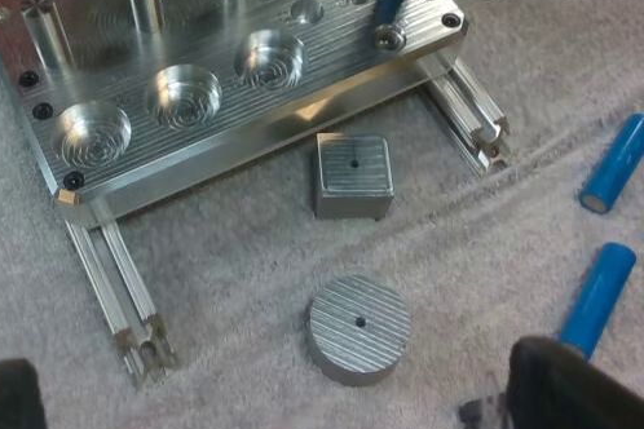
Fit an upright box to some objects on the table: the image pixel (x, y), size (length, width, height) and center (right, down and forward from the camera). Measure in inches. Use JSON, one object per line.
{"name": "metal cube block", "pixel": [352, 173], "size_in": [1.6, 1.6, 1.1], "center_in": [0.6, -0.7, 17.3]}

